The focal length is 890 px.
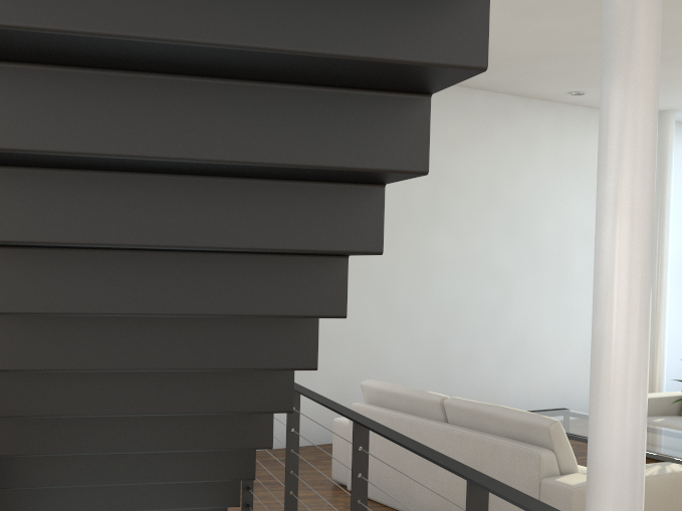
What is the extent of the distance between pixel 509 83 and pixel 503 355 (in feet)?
6.32

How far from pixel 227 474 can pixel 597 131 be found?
487cm

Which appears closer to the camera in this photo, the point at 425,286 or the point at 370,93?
the point at 370,93

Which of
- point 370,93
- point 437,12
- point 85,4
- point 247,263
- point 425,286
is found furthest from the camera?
point 425,286

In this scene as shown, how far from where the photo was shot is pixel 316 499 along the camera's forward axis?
4286 millimetres

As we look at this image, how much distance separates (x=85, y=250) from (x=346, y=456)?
2.68m

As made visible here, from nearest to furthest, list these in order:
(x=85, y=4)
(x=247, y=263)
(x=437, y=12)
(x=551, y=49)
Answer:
(x=85, y=4)
(x=437, y=12)
(x=247, y=263)
(x=551, y=49)

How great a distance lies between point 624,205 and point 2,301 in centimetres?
160

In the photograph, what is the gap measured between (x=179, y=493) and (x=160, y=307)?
1.48m

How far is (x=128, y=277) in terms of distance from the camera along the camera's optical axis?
217 centimetres

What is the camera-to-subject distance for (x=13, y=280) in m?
2.08

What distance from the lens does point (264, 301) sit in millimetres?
2279

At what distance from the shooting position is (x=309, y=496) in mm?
4338

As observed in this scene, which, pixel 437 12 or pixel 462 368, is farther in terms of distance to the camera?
pixel 462 368

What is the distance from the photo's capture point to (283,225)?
2042 millimetres

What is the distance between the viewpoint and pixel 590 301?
7065 millimetres

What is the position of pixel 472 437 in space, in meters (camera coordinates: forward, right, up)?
(3.75, 0.55, -0.76)

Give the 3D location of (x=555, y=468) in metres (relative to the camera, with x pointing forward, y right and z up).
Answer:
(3.48, 0.83, -0.82)

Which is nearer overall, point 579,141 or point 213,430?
point 213,430

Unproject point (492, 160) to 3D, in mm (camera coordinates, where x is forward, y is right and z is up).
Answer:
(6467, 1073, 676)

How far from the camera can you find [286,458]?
10.2 feet

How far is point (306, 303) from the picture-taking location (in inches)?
91.1

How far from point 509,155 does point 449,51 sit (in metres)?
5.04
